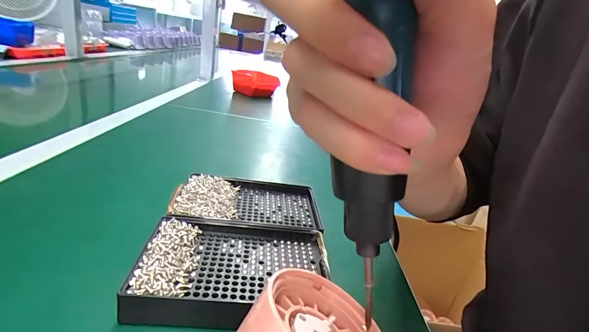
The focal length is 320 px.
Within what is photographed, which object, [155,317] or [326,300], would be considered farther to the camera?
[155,317]

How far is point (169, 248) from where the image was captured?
9.06 inches

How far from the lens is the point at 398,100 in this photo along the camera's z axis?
0.332ft

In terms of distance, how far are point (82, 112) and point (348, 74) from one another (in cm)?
105.6

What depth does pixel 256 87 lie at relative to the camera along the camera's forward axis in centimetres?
90.7

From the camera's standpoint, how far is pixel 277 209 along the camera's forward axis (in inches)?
12.74

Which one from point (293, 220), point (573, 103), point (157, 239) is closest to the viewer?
point (573, 103)

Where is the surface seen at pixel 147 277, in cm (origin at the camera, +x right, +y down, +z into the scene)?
(-9.3, 7.1, 20.2)

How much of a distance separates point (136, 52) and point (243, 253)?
1.568 metres

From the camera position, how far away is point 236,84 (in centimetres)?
96.9

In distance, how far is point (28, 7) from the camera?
146.5cm

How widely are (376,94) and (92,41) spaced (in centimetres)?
140.9

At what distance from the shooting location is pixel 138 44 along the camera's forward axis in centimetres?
153.7

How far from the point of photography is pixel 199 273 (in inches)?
8.84

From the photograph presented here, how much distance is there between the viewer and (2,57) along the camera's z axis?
2.762ft

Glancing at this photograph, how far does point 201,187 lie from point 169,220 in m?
0.059

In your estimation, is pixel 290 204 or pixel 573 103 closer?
pixel 573 103

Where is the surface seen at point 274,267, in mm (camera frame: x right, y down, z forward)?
(-16, 77, 242)

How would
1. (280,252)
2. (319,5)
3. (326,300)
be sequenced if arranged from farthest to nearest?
1. (280,252)
2. (326,300)
3. (319,5)

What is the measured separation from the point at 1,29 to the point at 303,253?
1159 mm

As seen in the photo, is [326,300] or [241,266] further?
[241,266]

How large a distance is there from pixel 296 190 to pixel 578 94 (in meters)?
0.251

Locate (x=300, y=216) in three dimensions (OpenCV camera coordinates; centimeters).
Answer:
(0.7, 5.0, 32.1)
